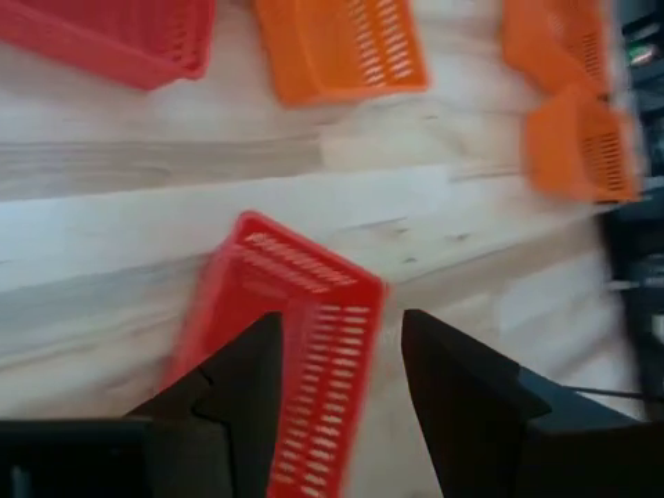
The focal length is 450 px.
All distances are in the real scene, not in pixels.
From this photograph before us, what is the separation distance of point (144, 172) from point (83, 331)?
9.7 centimetres

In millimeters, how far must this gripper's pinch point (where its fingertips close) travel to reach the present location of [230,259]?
188

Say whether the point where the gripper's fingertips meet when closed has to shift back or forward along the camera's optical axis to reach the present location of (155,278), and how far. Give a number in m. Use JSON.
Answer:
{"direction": "forward", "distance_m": 0.147}

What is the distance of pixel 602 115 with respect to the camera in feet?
1.863

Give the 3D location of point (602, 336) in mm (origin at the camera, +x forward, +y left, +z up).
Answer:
(607, -354, -116)

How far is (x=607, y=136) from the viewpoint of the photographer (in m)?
0.597

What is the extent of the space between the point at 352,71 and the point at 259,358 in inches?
13.41

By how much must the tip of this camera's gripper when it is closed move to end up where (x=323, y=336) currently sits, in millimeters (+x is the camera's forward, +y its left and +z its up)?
(199, 9, -40)

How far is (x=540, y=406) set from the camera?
0.063 meters

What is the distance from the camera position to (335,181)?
35.2cm

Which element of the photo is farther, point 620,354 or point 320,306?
point 620,354

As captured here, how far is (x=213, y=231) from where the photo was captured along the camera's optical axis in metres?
0.284

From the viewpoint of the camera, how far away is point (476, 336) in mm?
440

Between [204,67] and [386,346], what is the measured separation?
247 mm

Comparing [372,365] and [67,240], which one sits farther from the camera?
[372,365]

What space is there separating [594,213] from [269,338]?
0.663 metres

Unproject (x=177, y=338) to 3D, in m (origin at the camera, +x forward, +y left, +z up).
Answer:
(0.261, 0.092, -0.053)

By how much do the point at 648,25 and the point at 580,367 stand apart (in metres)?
2.416

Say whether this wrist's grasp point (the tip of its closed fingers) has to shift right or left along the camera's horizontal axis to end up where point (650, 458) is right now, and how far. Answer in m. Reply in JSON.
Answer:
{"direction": "right", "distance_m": 0.025}

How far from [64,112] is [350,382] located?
23.0 cm

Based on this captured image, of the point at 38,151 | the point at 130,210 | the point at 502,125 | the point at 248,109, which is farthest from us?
the point at 502,125

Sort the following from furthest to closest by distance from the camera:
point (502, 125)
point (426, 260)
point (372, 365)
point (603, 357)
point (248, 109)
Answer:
point (603, 357) → point (502, 125) → point (426, 260) → point (372, 365) → point (248, 109)

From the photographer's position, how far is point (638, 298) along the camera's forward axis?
0.640 m

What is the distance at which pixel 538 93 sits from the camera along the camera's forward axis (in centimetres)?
57.4

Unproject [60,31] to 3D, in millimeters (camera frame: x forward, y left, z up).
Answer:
(195, 123, 99)

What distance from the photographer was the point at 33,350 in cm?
21.4
